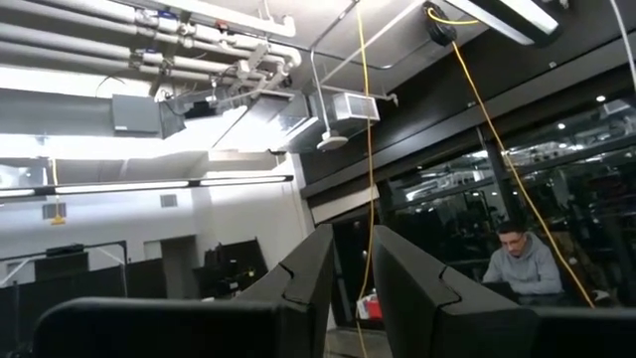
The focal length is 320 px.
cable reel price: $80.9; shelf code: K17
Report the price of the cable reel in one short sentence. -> The cable reel costs $80.9.
Which is further off, the surface at (403, 85) or the surface at (201, 74)? -> My answer is the surface at (403, 85).
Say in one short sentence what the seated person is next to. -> The person is sitting next to a row of large dark windows.
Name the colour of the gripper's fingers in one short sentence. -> The gripper's fingers are black.
How far do you reckon the person seen at (522, 264) is from the surface at (583, 74)? -> Roughly 1.76 metres in a straight line.
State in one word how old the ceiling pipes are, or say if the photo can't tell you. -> Unknown
Could you estimate how far the person seen at (522, 264) is from the camera? -> 2.26 metres.
